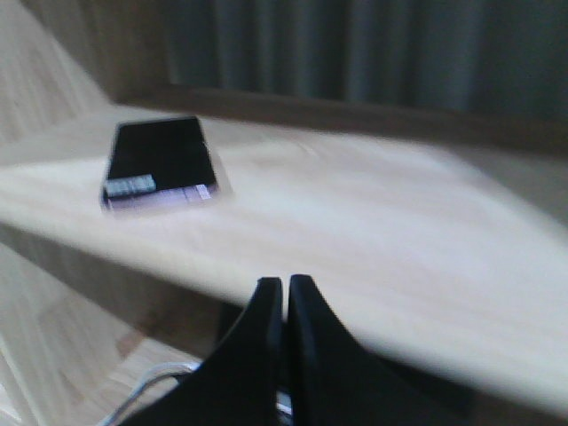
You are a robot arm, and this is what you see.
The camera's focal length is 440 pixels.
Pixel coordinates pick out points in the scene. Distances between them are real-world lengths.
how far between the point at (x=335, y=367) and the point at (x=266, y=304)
3 cm.

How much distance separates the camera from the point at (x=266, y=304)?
10 cm.

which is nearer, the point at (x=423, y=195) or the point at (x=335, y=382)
The point at (x=335, y=382).

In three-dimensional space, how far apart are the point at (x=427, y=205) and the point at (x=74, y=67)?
37 cm.

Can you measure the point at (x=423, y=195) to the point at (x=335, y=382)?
25 cm.

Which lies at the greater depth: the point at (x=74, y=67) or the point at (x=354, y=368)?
The point at (x=74, y=67).

